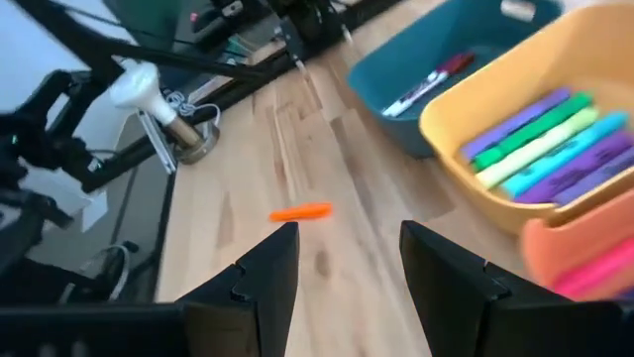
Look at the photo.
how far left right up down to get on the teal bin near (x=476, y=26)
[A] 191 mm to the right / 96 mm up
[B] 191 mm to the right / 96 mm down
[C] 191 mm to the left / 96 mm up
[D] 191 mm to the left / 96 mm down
A
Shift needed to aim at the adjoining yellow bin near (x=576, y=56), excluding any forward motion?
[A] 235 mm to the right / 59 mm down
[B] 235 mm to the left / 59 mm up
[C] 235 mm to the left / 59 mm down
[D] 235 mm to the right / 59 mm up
D
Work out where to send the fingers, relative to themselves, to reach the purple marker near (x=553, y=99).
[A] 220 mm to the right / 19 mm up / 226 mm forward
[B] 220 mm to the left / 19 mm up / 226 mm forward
A
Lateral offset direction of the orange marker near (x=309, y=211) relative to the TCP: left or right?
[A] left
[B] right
A
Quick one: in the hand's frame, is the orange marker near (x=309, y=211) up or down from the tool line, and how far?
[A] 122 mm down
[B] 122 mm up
A
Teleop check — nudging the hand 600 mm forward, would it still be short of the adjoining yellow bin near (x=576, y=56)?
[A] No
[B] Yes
A
